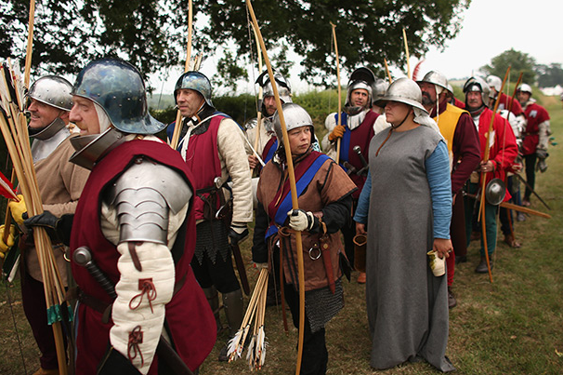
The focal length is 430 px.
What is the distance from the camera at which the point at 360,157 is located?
433cm

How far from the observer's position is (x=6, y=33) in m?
6.42

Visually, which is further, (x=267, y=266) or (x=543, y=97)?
(x=543, y=97)

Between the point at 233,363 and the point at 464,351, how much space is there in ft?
5.75

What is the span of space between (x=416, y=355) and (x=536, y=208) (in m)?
5.73

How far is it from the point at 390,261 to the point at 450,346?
1003 mm

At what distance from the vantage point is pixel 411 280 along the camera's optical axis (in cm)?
299

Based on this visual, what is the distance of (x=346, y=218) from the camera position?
98.9 inches

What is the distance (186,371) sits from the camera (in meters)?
1.59

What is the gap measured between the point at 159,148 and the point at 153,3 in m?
7.37

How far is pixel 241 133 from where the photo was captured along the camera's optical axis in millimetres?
3207

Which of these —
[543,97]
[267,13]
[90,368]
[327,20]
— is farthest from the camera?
[543,97]

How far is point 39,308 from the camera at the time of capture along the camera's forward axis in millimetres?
2806

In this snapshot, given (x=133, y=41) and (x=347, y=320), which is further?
(x=133, y=41)

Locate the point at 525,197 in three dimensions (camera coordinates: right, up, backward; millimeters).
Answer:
(4400, -181, -7876)

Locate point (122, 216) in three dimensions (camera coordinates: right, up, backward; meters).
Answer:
(-0.50, -0.09, -1.34)

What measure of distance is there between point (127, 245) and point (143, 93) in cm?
68

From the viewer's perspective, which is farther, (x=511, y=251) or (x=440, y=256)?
(x=511, y=251)

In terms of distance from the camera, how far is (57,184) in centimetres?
247

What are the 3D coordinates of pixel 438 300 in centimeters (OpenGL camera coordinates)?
(109, -78, -302)

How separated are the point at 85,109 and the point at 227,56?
20.8 ft

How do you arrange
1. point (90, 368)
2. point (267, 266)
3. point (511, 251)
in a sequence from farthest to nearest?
point (511, 251) → point (267, 266) → point (90, 368)

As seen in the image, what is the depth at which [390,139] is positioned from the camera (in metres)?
3.00
